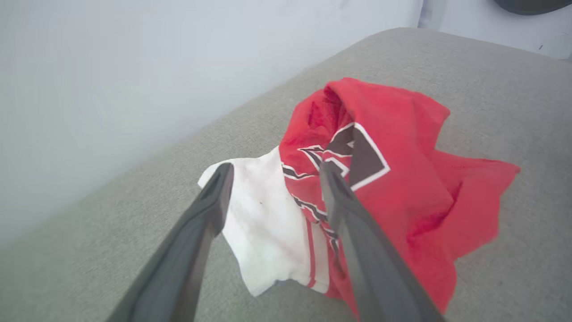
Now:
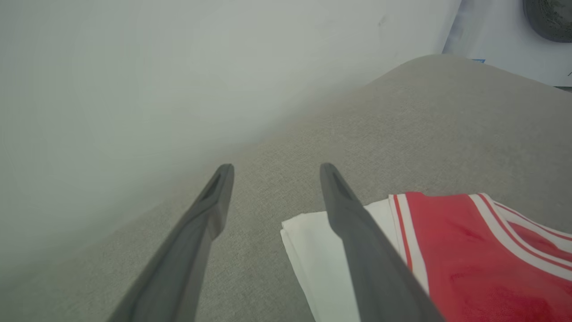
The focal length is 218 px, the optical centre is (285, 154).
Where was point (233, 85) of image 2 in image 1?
[223, 60]
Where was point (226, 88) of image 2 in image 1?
[216, 62]
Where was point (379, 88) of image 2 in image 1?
[362, 62]
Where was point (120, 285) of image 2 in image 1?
[103, 213]
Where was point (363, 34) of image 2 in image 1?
[354, 17]
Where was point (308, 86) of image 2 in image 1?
[299, 67]
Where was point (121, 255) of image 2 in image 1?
[107, 193]
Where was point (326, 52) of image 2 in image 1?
[316, 33]
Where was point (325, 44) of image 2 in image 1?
[314, 25]
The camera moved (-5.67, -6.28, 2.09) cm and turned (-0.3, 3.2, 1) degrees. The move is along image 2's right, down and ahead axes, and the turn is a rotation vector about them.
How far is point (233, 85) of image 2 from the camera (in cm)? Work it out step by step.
Same point in image 1: (223, 60)
Lens distortion: small
Without the rotation = (223, 60) rotated by (0.3, -3.2, -1) degrees = (208, 58)
Disparity in y = 58 - 85 = -27 px
Pixels from centre = 58 - 154 = -96 px
Depth = (focal length * move down - pixels from centre * move ahead) / disparity = (218 * (-6.28) - (-96) * 2.09) / (-27) = (-1369.04 - (-200.64)) / (-27) = -1168.4 / (-27) = 43.3 cm
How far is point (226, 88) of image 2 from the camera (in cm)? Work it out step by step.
Same point in image 1: (216, 62)
Lens distortion: small
Without the rotation = (216, 62) rotated by (0.3, -3.2, -1) degrees = (201, 60)
Disparity in y = 60 - 88 = -28 px
Pixels from centre = 60 - 154 = -94 px
Depth = (focal length * move down - pixels from centre * move ahead) / disparity = (218 * (-6.28) - (-94) * 2.09) / (-28) = (-1369.04 - (-196.46)) / (-28) = -1172.58 / (-28) = 41.9 cm
